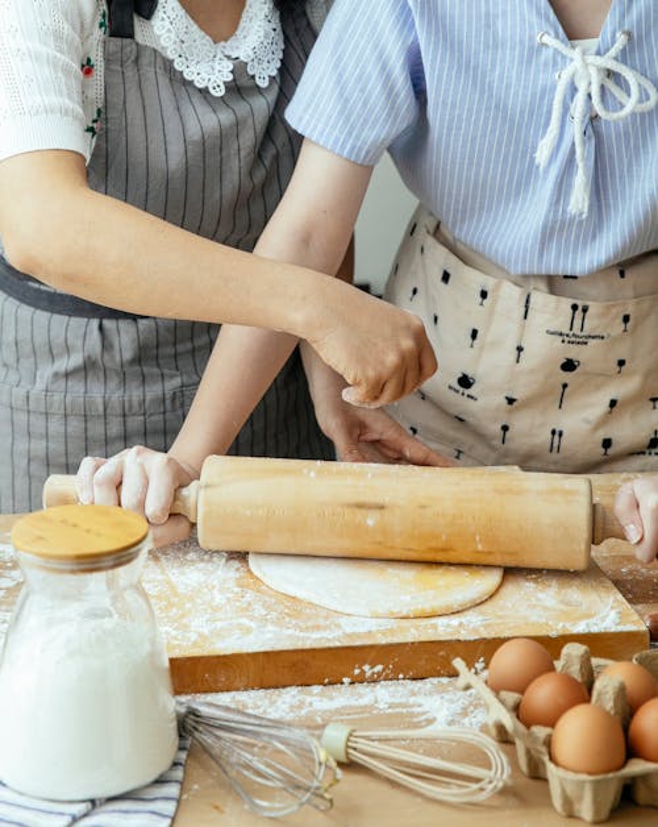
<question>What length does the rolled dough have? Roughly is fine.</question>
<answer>172 mm.</answer>
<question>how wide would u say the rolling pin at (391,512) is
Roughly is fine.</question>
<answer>66 mm.</answer>
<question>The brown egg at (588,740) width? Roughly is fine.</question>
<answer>44 mm.</answer>
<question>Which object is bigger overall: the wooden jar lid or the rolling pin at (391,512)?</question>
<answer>The rolling pin.</answer>
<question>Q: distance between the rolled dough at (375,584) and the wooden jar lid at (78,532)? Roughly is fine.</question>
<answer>303 mm.</answer>
